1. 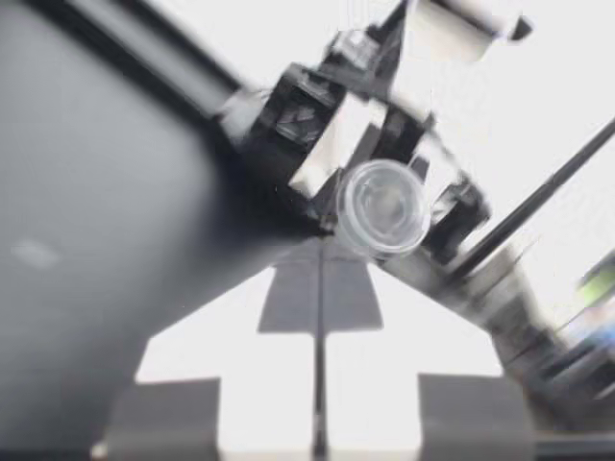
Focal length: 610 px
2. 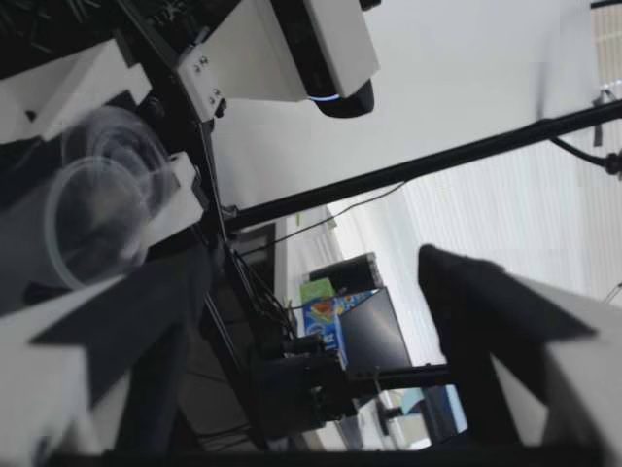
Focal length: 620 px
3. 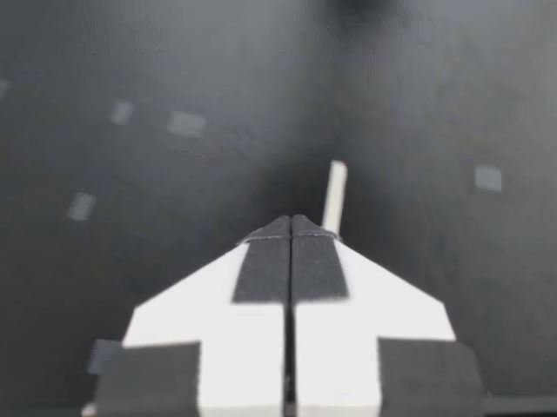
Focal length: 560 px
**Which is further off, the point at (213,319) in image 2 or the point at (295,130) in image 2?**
the point at (295,130) in image 2

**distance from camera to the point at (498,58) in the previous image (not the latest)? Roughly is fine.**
90 cm

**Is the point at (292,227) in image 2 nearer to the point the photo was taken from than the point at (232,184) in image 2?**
no

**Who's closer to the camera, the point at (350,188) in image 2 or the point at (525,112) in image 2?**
the point at (350,188) in image 2

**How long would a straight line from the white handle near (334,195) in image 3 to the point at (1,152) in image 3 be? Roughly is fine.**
22 cm

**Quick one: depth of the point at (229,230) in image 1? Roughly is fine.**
55 cm

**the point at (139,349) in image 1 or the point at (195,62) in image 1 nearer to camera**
the point at (139,349) in image 1

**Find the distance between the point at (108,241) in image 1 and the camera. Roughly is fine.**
43 cm

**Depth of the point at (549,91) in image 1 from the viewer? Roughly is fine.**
91 cm

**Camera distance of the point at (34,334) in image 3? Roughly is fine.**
30 cm

